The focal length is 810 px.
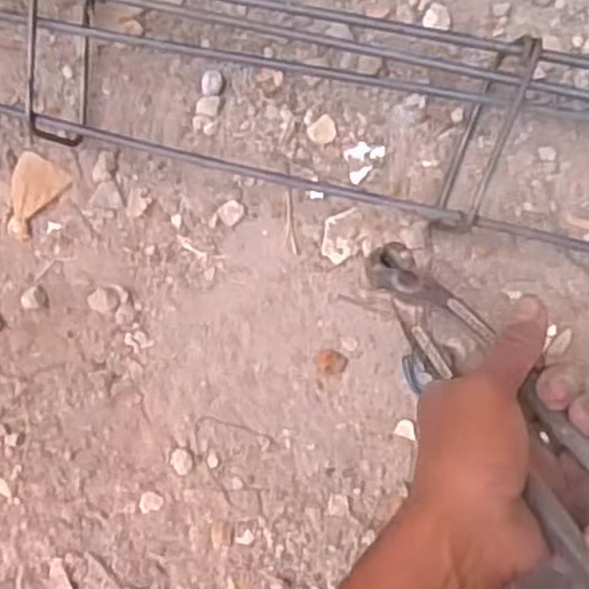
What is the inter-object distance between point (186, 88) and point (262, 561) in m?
0.326

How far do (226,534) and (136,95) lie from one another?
1.008 ft

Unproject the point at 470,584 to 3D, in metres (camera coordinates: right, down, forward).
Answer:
(0.079, 0.130, 0.354)

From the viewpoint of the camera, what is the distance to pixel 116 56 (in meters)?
0.579

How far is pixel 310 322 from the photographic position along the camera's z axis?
543 millimetres

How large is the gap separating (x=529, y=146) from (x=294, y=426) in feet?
0.784

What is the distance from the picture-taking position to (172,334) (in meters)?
0.563

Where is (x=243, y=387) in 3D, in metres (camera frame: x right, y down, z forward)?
(-0.034, 0.064, 0.549)

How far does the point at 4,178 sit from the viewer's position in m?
0.578

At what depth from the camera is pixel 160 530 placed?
55.2 centimetres

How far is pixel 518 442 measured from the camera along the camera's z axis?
0.366 m

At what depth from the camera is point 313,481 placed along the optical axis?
531 millimetres

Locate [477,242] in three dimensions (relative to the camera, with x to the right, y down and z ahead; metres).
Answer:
(0.119, -0.033, 0.522)

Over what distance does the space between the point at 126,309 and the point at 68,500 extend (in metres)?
0.138

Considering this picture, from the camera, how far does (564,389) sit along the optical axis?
38.8cm

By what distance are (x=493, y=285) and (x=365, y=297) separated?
0.084 metres

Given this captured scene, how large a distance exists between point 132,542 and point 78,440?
80mm

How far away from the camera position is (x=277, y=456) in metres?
0.540
